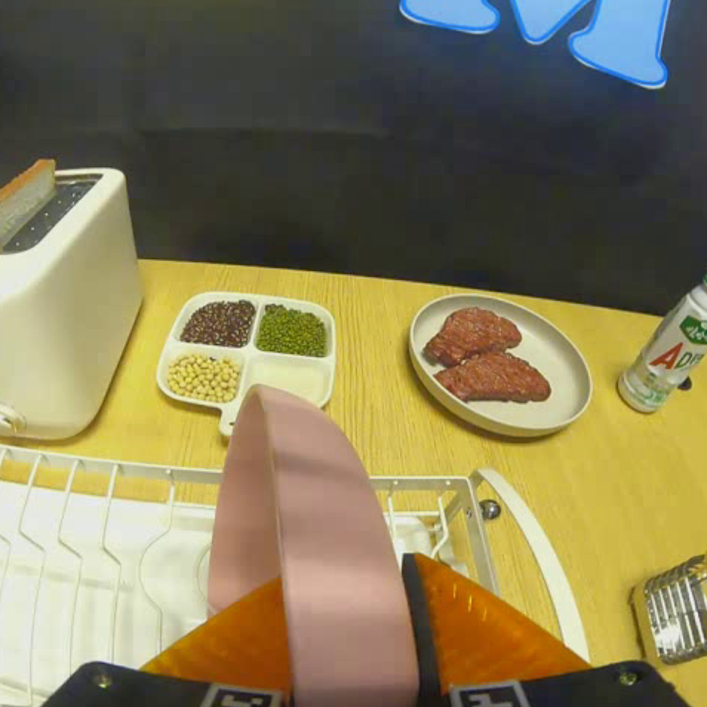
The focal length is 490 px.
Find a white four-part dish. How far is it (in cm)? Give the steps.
Location: (252, 353)
Opposite edges: (159, 357), (333, 374)
Size in the image = sqrt((333 - 159)^2 + (374 - 357)^2) = 175 px
True size ≈ 16.0 cm
Distance = focal length * true size / size in the image = 490 * 16.0 / 175 = 44.8 cm
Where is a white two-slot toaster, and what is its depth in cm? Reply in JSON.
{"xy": [25, 309], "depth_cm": 23.4}
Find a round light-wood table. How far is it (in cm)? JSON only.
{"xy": [685, 486], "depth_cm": 42.2}
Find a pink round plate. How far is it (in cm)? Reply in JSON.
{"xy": [300, 559], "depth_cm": 9.2}
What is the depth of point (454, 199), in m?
0.578
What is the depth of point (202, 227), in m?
0.555
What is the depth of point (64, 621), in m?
0.221
